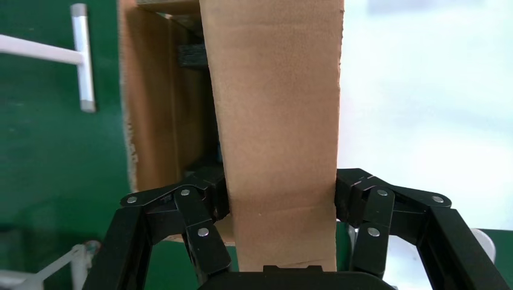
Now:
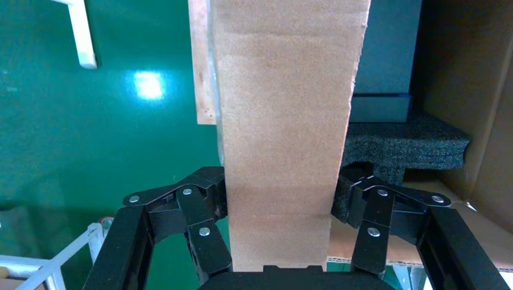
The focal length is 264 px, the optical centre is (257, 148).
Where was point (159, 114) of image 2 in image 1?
hidden
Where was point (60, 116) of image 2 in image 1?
[61, 150]
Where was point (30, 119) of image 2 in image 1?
[35, 152]
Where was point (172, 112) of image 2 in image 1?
hidden
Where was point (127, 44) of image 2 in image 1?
[120, 95]
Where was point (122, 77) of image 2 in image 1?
[114, 120]
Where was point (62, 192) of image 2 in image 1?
[54, 217]
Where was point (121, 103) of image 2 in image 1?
[112, 141]
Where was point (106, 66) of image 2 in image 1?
[103, 111]
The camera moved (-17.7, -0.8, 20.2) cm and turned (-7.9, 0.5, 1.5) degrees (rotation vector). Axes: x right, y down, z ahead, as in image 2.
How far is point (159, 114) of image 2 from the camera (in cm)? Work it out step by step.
Same point in image 1: hidden, so can't triangulate
Depth ≈ 108.8 cm
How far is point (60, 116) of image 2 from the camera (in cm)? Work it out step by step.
Same point in image 1: (61, 150)
Lens distortion: small
Without the rotation = (61, 150) rotated by (7.9, -0.5, -1.5) degrees = (56, 119)
Shift in x = 56 - 60 = -4 px, too small to triangulate
Depth ≈ 117.4 cm
